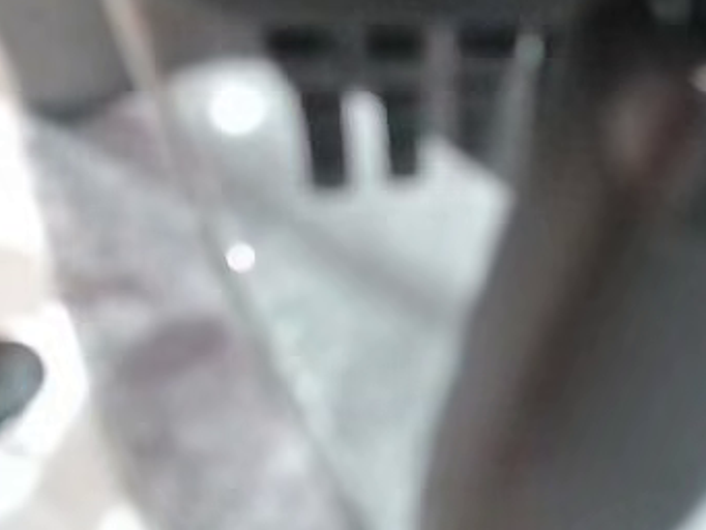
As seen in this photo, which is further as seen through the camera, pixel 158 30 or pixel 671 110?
pixel 158 30

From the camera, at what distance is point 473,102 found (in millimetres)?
124

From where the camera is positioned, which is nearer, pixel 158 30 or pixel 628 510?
pixel 628 510

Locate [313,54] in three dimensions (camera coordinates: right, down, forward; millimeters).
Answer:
(-7, -37, 110)

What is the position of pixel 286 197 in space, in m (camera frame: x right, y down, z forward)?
(-0.020, -0.021, 0.193)

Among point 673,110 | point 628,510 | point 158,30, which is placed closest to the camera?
point 673,110

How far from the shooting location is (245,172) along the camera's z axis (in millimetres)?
193

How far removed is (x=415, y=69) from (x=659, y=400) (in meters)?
0.080

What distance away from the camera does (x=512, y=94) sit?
0.122 meters

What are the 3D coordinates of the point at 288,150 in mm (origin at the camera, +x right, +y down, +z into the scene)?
(-19, -35, 192)

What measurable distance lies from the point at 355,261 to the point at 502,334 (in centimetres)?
12.0

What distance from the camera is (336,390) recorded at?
0.642 ft

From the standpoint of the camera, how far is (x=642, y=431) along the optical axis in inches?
2.68

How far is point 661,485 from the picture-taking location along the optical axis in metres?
0.074

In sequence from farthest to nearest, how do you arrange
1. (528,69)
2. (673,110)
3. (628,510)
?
(528,69), (628,510), (673,110)

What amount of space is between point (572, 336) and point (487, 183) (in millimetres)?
120

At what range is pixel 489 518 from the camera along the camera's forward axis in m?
0.089

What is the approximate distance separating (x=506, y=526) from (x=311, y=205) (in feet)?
0.402

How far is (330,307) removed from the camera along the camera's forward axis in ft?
0.636

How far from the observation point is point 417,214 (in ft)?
0.624

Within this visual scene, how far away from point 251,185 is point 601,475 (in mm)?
141

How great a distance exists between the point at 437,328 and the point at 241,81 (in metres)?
0.096
